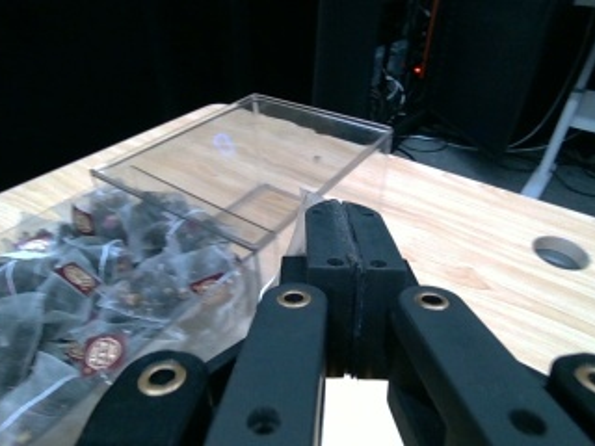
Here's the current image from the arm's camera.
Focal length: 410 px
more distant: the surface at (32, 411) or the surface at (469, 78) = surface at (469, 78)
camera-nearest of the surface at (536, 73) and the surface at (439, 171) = surface at (439, 171)
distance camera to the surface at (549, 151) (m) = 1.58
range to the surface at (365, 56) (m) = 1.46
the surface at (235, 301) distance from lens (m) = 0.24
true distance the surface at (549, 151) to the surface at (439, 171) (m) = 1.37
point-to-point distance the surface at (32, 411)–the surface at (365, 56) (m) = 1.50
